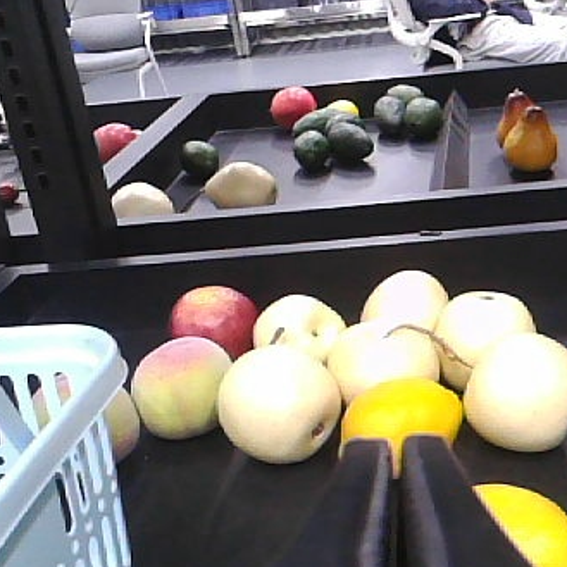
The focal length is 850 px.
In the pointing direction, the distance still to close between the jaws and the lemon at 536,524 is 0.263m.
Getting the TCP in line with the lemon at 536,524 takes 0.078m to the right and 0.200m down.
